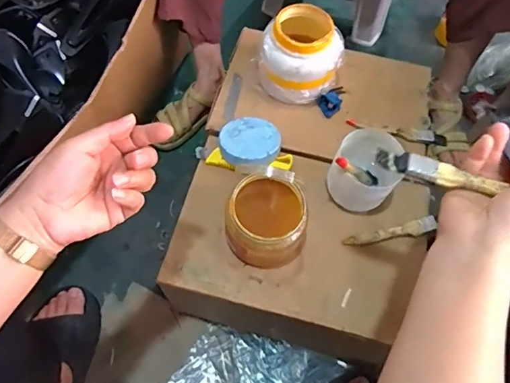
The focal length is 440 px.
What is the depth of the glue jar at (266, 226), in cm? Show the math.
Edges: (263, 173), (263, 268)
True size ≈ 13.3 cm
Size in pixels = 268 - 173 = 95 px
Depth = focal length * true size / size in pixels = 440 * 13.3 / 95 = 61.6 cm
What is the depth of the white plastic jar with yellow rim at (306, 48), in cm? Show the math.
Edges: (301, 3), (301, 105)
True size ≈ 17.2 cm
Size in pixels = 105 - 3 = 102 px
Depth = focal length * true size / size in pixels = 440 * 17.2 / 102 = 74.2 cm
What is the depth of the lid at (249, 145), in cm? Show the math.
Edges: (218, 142), (281, 142)
True size ≈ 10.1 cm
Size in pixels = 281 - 218 = 63 px
Depth = focal length * true size / size in pixels = 440 * 10.1 / 63 = 70.5 cm
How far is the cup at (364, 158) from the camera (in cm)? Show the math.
Edges: (365, 128), (365, 212)
True size ≈ 12.6 cm
Size in pixels = 212 - 128 = 84 px
Depth = focal length * true size / size in pixels = 440 * 12.6 / 84 = 66.0 cm
